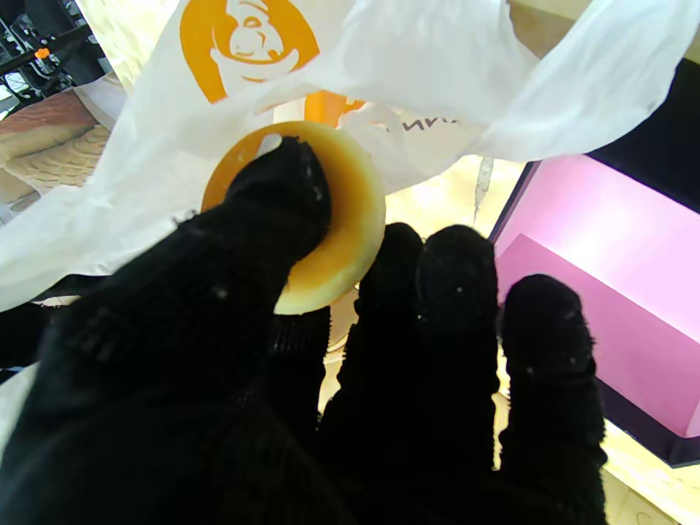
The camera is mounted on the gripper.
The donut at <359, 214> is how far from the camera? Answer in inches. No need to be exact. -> It's 4 inches away.
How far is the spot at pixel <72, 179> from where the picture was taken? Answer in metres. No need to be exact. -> Roughly 0.73 metres.
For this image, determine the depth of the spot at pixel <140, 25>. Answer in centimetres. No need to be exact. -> I'd say 48 centimetres.
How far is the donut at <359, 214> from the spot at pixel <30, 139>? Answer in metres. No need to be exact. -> It's about 1.01 metres.
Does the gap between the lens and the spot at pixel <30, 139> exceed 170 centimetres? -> No.
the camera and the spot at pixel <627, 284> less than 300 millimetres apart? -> Yes.
